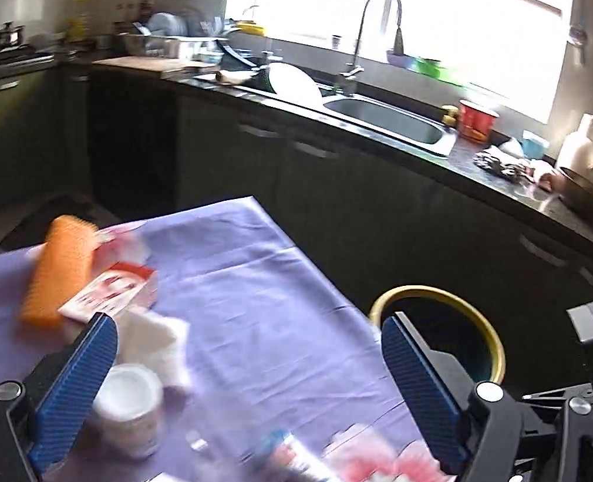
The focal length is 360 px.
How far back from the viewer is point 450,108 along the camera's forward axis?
1070 millimetres

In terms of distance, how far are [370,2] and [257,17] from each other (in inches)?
25.92

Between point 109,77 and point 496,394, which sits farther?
point 109,77

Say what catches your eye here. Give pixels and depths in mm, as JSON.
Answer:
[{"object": "purple-clothed table", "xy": [251, 260], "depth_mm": 477}]

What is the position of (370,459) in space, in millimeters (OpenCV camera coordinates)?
(73, 198, 281)

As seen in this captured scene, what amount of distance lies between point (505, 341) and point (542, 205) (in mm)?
364

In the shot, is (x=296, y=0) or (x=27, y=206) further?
(x=27, y=206)

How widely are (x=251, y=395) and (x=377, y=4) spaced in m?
1.435

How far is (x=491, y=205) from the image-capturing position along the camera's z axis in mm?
720

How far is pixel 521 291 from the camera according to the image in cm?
75.3

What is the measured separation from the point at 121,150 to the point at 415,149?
1.118m

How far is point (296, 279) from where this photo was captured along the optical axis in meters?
0.464

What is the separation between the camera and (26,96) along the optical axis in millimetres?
1233

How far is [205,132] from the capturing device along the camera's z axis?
1048 millimetres

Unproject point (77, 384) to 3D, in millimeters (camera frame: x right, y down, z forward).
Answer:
(-57, 40, 79)

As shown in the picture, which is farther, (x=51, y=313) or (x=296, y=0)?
(x=296, y=0)

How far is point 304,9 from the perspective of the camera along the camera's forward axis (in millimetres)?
1335

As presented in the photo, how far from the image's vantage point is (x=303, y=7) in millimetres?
1334
